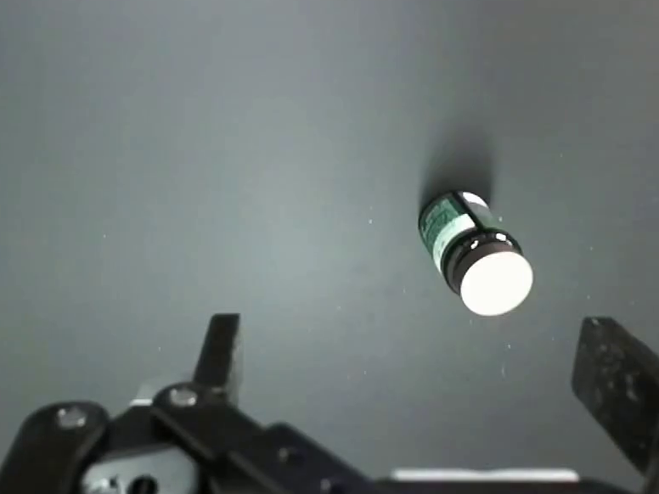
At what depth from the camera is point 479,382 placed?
0.680m

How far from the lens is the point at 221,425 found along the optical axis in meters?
0.105

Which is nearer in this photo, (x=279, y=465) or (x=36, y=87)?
(x=279, y=465)

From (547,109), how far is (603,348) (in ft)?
1.427

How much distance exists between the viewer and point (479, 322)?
642 millimetres

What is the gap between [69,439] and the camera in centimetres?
9.8

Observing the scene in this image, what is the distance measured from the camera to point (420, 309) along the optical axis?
627 mm

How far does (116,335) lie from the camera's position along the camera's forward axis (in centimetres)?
59.8

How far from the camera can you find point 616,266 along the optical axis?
24.80 inches

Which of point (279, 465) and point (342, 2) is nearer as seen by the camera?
point (279, 465)

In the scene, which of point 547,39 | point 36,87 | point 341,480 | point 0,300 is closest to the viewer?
point 341,480

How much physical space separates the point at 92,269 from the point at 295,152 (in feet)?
0.708

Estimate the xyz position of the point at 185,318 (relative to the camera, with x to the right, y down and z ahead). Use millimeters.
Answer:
(-141, 70, 598)

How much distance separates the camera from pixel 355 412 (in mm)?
680

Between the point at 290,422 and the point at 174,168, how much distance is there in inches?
12.34

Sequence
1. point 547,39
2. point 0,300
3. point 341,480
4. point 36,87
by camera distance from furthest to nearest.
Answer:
1. point 0,300
2. point 547,39
3. point 36,87
4. point 341,480

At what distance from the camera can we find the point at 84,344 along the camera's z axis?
1.961 ft

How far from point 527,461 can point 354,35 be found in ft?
1.762

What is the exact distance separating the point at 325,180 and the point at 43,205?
9.64 inches

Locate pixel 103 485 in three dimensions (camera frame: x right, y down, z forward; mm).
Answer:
(-39, 41, 105)

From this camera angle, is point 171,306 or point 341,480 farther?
point 171,306

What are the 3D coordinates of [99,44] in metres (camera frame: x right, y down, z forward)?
(-0.176, -0.155, 0.474)

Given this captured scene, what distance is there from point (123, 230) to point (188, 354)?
149 millimetres
